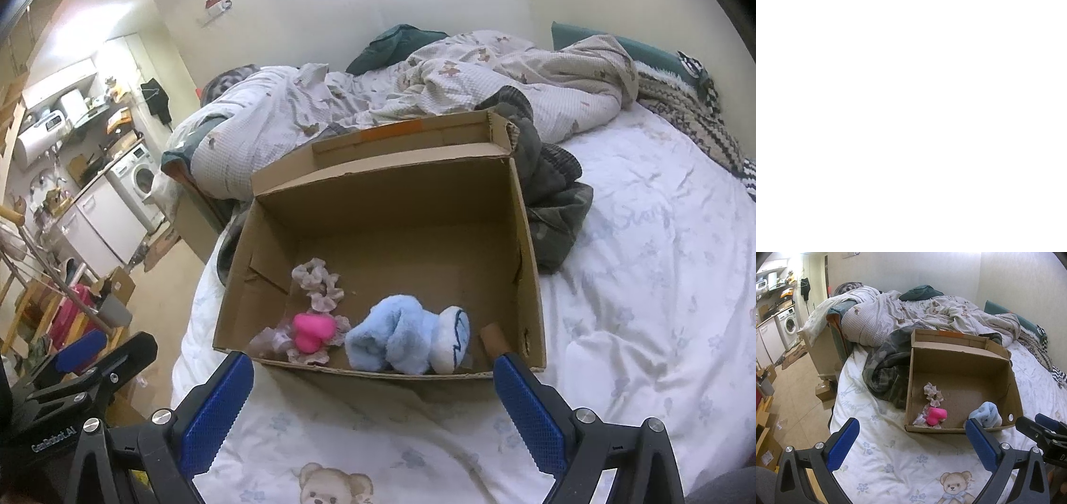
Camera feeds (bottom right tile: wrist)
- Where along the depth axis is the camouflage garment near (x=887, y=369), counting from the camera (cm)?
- 36.5 cm.
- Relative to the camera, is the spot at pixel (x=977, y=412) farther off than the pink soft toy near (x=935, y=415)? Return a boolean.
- false
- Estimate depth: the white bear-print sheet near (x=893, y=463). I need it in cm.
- It's about 22.6 cm away.
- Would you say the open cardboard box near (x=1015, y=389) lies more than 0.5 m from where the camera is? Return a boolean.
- false
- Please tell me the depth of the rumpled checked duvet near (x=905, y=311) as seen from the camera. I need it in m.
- Approximately 0.843 m.
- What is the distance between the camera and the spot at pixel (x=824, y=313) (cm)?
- Approximately 52.9 cm.
